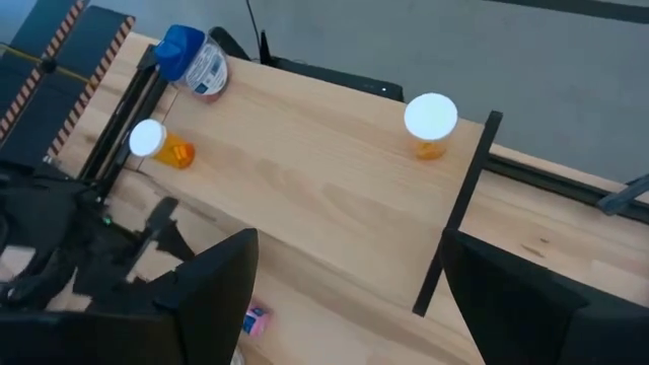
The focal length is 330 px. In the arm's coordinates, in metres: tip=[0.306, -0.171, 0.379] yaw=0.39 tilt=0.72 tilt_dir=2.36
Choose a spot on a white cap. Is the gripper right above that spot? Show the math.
White cap: pixel (431, 111)
Spot straight below the gripper: (410, 270)
Offset right in the image ≈ 0.033 m
Offset up in the image ≈ 0.133 m
Image right, in the arm's axes = (cos(yaw), sin(yaw)) = (cos(0.39), sin(0.39)) = (0.925, 0.380)
Image up, in the arm's axes = (-sin(yaw), cos(yaw)) = (-0.380, 0.925)
Move = offset right · image right + offset up · image up = 0.033 · (0.925, 0.380) + 0.133 · (-0.380, 0.925) = (-0.020, 0.136) m
Target = tip + move = (0.306, -0.171) + (-0.020, 0.136) = (0.286, -0.035) m
Distance to move = √((-0.020)² + 0.136²) = 0.137 m
Lined up (within 0.02 m)? 0.137 ≥ 0.02, so no
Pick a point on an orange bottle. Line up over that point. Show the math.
Orange bottle: pixel (154, 142)
Spot straight below the gripper: (410, 270)
Offset right in the image ≈ -0.264 m
Offset up in the image ≈ 0.140 m
Image right, in the arm's axes = (cos(yaw), sin(yaw)) = (cos(0.39), sin(0.39)) = (0.925, 0.380)
Image up, in the arm's axes = (-sin(yaw), cos(yaw)) = (-0.380, 0.925)
Move = offset right · image right + offset up · image up = -0.264 · (0.925, 0.380) + 0.140 · (-0.380, 0.925) = (-0.297, 0.029) m
Target = tip + move = (0.306, -0.171) + (-0.297, 0.029) = (0.009, -0.142) m
Distance to move = √((-0.297)² + 0.029²) = 0.298 m
Already lined up (within 0.02 m)? 0.298 ≥ 0.02, so no
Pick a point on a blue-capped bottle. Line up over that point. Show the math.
Blue-capped bottle: pixel (190, 55)
Spot straight below the gripper: (410, 270)
Offset right in the image ≈ -0.219 m
Offset up in the image ≈ 0.237 m
Image right, in the arm's axes = (cos(yaw), sin(yaw)) = (cos(0.39), sin(0.39)) = (0.925, 0.380)
Image up, in the arm's axes = (-sin(yaw), cos(yaw)) = (-0.380, 0.925)
Move = offset right · image right + offset up · image up = -0.219 · (0.925, 0.380) + 0.237 · (-0.380, 0.925) = (-0.293, 0.136) m
Target = tip + move = (0.306, -0.171) + (-0.293, 0.136) = (0.013, -0.035) m
Distance to move = √((-0.293)² + 0.136²) = 0.323 m
Already lined up (within 0.02 m)? 0.323 ≥ 0.02, so no
